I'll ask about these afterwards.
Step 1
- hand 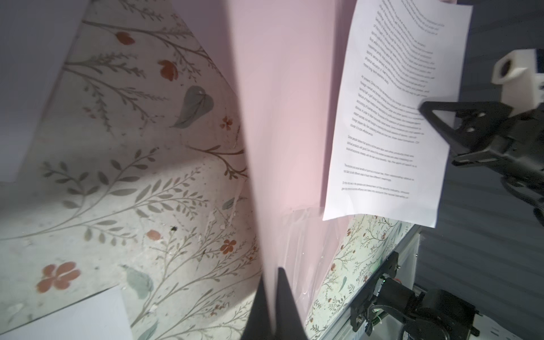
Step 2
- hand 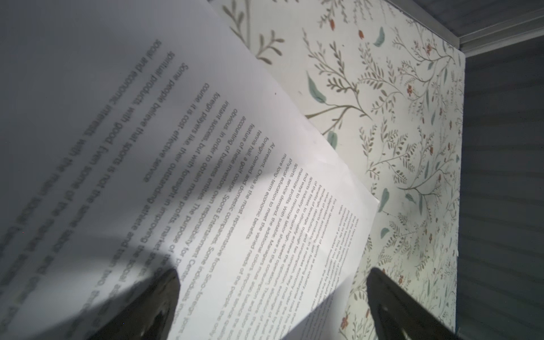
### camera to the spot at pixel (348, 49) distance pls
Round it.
Roughly 0.17 m from the viewpoint.

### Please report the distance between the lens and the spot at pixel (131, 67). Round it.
About 0.08 m.

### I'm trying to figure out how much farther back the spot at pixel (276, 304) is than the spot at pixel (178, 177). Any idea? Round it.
by 0.04 m

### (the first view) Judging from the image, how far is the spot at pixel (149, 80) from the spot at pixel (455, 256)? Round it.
Somewhere around 0.81 m.

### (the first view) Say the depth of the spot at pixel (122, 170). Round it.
0.12 m, roughly.

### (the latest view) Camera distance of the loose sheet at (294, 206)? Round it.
About 0.14 m from the camera.

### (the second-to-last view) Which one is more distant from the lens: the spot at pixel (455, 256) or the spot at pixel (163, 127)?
I'd go with the spot at pixel (455, 256).

